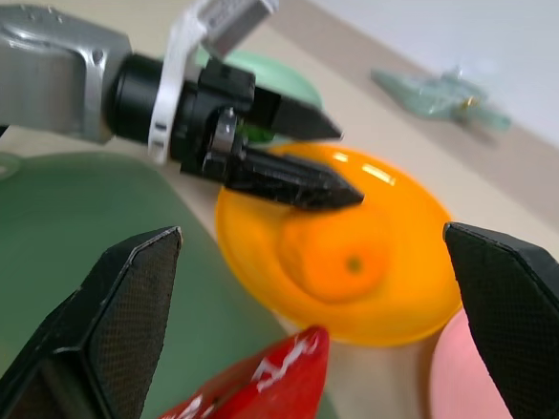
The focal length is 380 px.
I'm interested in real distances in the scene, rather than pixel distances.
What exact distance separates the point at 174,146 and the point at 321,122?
3.97 inches

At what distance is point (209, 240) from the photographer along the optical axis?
260 mm

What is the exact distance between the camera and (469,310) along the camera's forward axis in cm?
8.8

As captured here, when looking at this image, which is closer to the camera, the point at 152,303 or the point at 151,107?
the point at 152,303

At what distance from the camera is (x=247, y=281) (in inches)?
8.88

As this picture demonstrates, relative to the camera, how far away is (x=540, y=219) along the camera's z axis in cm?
39.1

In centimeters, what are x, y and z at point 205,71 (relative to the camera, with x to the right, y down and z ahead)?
(-3.8, -7.2, 19.5)

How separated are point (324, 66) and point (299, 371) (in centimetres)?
51.8

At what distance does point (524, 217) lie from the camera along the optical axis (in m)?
0.386

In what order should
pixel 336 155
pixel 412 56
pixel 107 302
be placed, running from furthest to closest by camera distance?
pixel 412 56, pixel 336 155, pixel 107 302

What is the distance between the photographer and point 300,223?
256 millimetres

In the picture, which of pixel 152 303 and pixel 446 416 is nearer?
pixel 152 303

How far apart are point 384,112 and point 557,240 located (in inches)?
9.80

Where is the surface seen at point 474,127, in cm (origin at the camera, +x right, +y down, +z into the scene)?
(26.9, -11.4, 52.3)

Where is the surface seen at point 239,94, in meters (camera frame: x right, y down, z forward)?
(-0.021, -0.058, 0.193)

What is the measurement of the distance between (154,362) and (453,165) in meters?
0.432

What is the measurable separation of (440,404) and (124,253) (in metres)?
0.205

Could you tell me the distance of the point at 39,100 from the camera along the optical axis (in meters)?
0.178

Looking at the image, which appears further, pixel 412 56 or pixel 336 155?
pixel 412 56

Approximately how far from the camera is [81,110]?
0.188 meters

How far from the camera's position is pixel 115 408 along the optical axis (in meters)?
0.063

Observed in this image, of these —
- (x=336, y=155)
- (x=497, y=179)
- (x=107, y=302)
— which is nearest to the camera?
(x=107, y=302)

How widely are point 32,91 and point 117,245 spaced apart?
14.1cm
